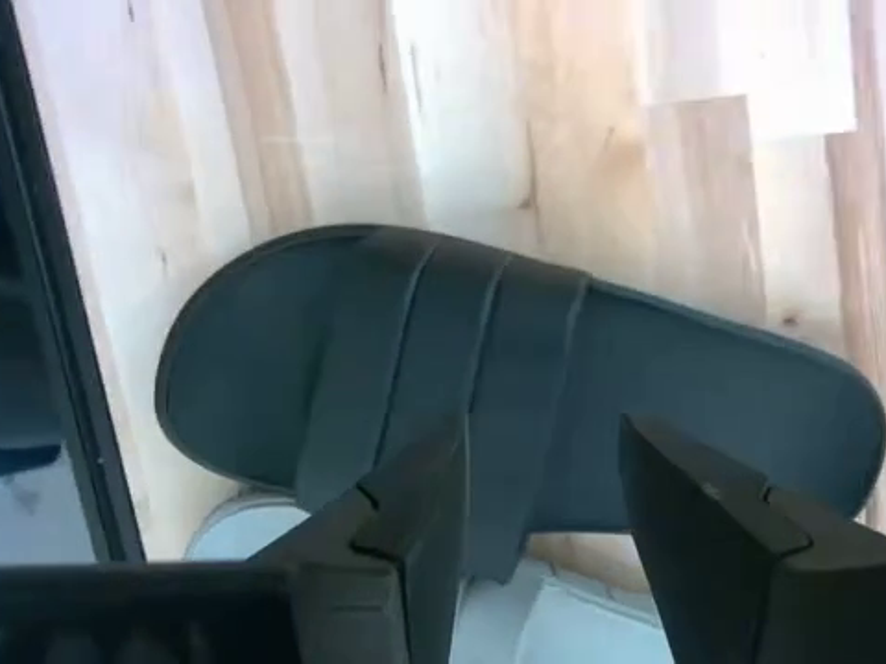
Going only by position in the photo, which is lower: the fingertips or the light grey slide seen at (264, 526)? The light grey slide seen at (264, 526).
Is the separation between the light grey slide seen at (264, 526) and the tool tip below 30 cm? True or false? True.
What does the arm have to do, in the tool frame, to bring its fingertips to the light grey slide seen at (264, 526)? Left: 10.3 cm; down: 10.0 cm; forward: 9.7 cm.
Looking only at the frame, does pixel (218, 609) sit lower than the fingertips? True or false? True.
